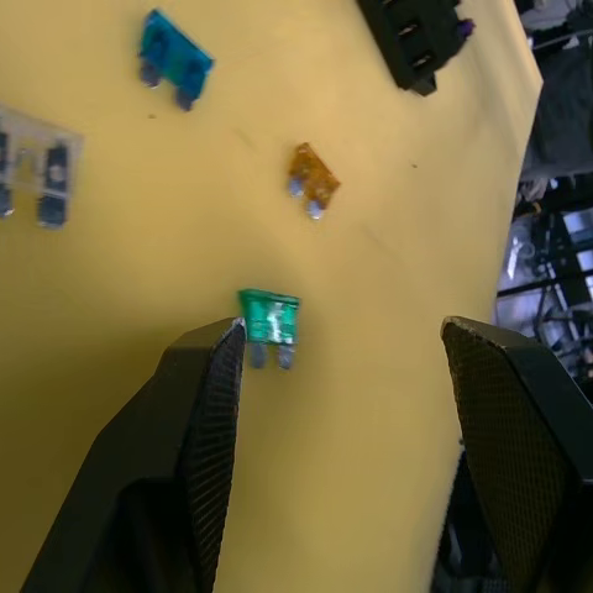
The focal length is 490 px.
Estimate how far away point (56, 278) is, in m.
0.085
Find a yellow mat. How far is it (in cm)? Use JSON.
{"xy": [75, 332], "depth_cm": 8.6}
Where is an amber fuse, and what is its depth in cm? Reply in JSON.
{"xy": [313, 178], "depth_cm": 15.3}
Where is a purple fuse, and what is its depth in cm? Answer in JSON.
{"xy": [466, 27], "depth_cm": 23.2}
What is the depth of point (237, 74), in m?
0.139
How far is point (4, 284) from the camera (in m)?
0.079
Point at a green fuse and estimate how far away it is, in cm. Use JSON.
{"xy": [268, 318], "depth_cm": 12.3}
